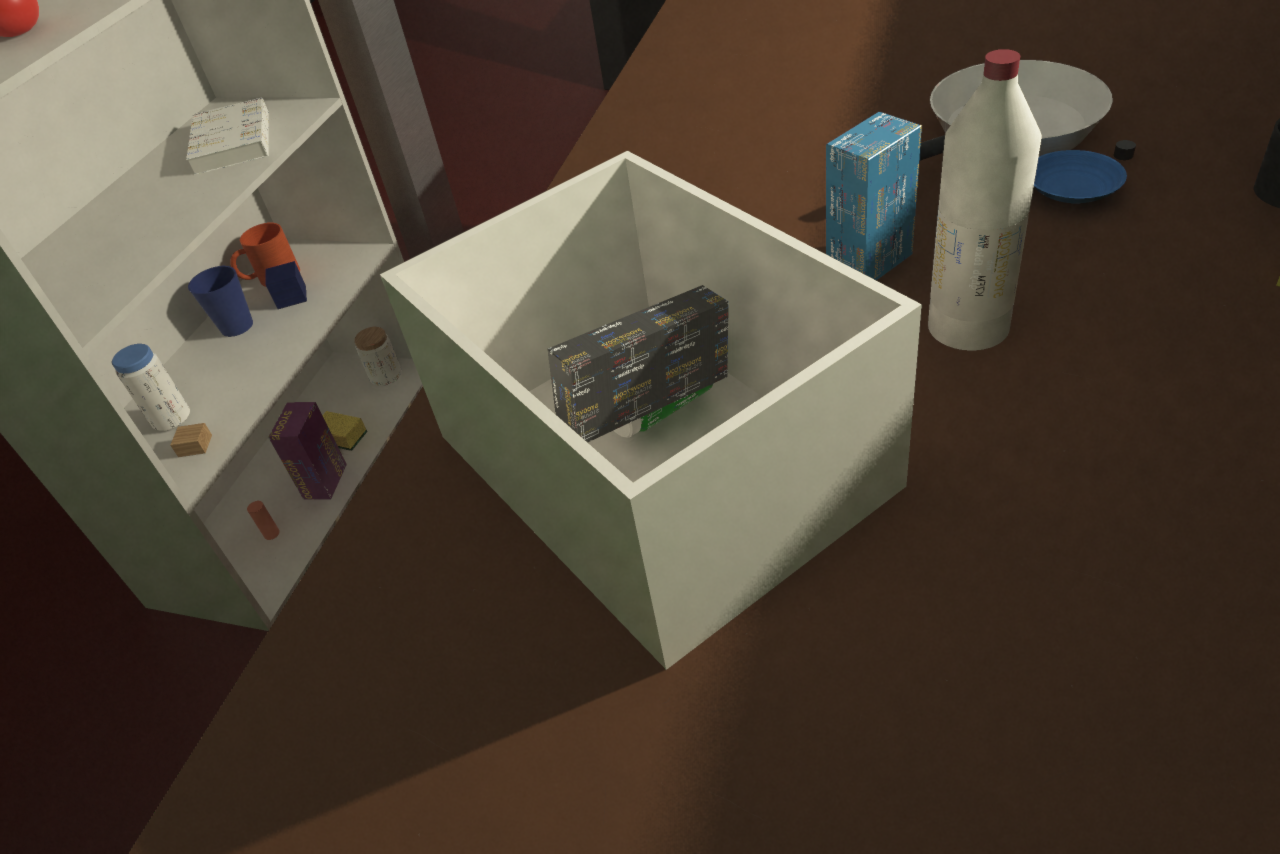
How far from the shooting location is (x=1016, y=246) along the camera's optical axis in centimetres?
97.9

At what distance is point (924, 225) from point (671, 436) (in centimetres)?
48.1

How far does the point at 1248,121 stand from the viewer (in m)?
1.32

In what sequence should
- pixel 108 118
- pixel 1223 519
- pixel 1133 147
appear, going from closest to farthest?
pixel 1223 519 < pixel 1133 147 < pixel 108 118

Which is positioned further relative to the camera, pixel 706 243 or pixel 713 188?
pixel 713 188

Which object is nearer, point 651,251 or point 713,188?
point 651,251

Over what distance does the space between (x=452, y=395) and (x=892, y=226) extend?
560 millimetres

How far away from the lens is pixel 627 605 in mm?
820

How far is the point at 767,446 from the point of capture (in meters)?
0.75

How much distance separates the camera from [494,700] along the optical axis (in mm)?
827

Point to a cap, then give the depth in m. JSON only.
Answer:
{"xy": [1124, 150], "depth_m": 1.279}

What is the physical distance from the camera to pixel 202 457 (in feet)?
5.21

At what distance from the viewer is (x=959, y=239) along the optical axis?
0.98 meters

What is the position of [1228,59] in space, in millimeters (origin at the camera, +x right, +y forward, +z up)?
(879, 1444, 549)

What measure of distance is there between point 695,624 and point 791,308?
0.31 metres

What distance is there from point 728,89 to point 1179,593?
3.580ft

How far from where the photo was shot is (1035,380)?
1.02 meters

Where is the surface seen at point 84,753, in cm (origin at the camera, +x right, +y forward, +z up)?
(-91.9, 159.9, -54.0)
